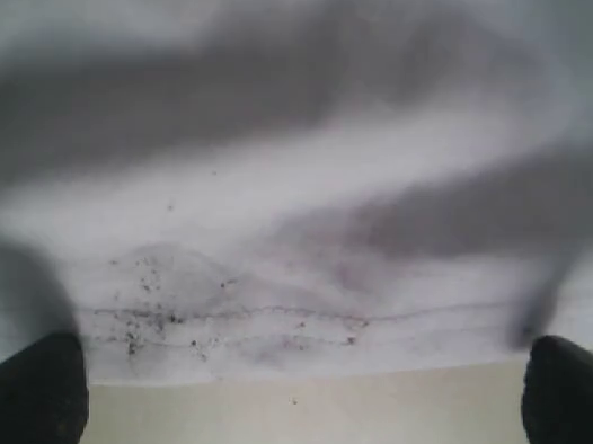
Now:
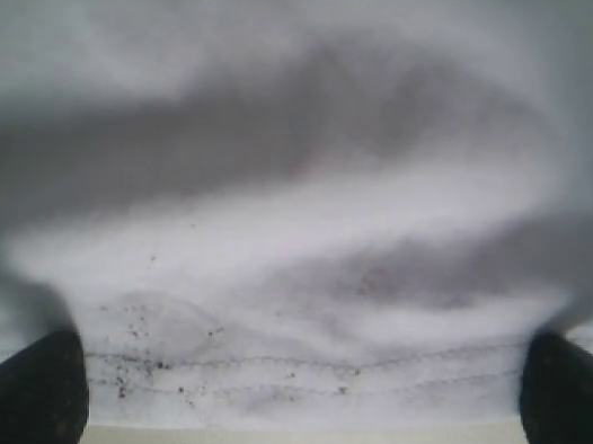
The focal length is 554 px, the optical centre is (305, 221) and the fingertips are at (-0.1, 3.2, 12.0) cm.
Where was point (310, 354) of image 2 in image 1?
[320, 303]
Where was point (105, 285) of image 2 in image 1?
[115, 239]
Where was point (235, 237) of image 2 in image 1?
[249, 186]
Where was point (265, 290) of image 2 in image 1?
[277, 240]
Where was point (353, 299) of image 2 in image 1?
[362, 249]
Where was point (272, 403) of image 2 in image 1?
[282, 352]
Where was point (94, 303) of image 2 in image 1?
[103, 258]
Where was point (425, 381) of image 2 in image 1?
[431, 331]
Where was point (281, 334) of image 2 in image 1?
[292, 284]
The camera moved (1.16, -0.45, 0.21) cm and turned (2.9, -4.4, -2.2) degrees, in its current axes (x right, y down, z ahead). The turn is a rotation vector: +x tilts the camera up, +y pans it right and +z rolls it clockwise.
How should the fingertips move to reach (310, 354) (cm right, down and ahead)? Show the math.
In image 1: (320, 303)
Lens distortion: small
Corrected for the turn = (320, 303) rotated by (-2.9, 4.4, 2.2) degrees = (359, 334)
Disparity in x = 359 - 310 = 49 px
Pixels from centre = 359 - 305 = 54 px
Depth = (focal length × move right - pixels from centre × move ahead) / disparity = (554 × 1.16 - 54 × 0.21) / 49 = (642.64 - 11.34) / 49 = 631.3 / 49 = 12.9 cm
Right of the camera = (x - centre x) × depth / focal length = (310 - 305) × 12.9 / 554 = 0.1 cm
Down from the camera = (y - centre y) × depth / focal length = (354 - 221) × 12.9 / 554 = 3.1 cm
Offset = (right, down, depth) - fingertips = (0.1, 3.1, 12.9) - (-0.1, 3.2, 12.0) = (0.2, -0.1, 0.9) cm
Between the fingers? maybe
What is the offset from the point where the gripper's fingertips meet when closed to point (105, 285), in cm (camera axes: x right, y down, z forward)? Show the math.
In image 1: (115, 239)
Lens distortion: small
Corrected for the turn = (115, 239) rotated by (-2.9, 4.4, 2.2) degrees = (160, 260)
Disparity in x = 160 - 105 = 55 px
Pixels from centre = 160 - 305 = -145 px
Depth = (focal length × move right - pixels from centre × move ahead) / disparity = (554 × 1.16 - (-145) × 0.21) / 55 = (642.64 - (-30.45)) / 55 = 673.09 / 55 = 12.2 cm
Right of the camera = (x - centre x) × depth / focal length = (105 - 305) × 12.2 / 554 = -4.4 cm
Down from the camera = (y - centre y) × depth / focal length = (285 - 221) × 12.2 / 554 = 1.4 cm
Offset = (right, down, depth) - fingertips = (-4.4, 1.4, 12.2) - (-0.1, 3.2, 12.0) = (-4.3, -1.8, 0.2) cm
Between the fingers? maybe
